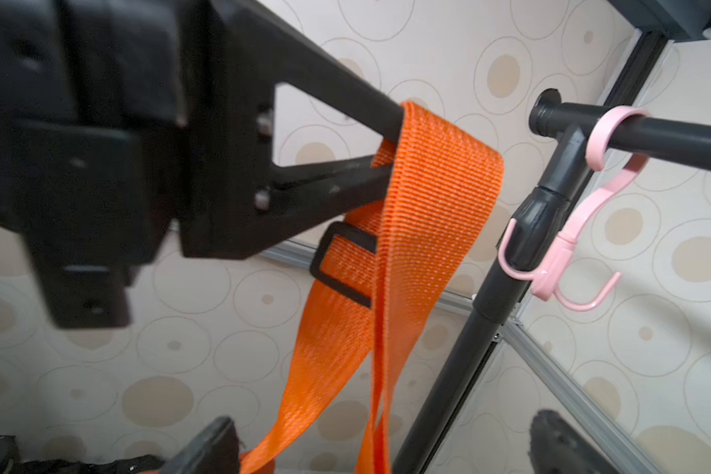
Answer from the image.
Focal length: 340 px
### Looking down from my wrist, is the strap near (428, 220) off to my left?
nope

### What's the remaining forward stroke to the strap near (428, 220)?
0.039 m

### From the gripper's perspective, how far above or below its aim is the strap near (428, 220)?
0.043 m up

